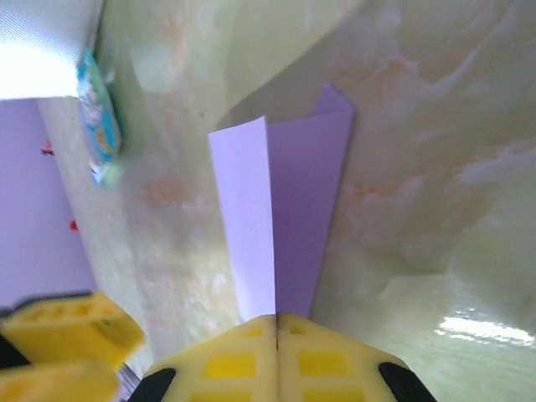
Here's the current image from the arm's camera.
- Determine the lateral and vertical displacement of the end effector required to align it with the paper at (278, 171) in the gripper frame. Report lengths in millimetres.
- To line the gripper up with the paper at (278, 171) in its own frame, it should move 1 millimeter right and 29 millimeters up.
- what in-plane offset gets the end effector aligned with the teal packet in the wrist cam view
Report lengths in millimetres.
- The offset is 138 millimeters left and 19 millimeters up.
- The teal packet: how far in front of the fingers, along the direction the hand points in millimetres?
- 190 millimeters.
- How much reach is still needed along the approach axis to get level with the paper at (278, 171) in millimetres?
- That'd be 53 millimeters.
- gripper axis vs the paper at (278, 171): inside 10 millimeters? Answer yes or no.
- no
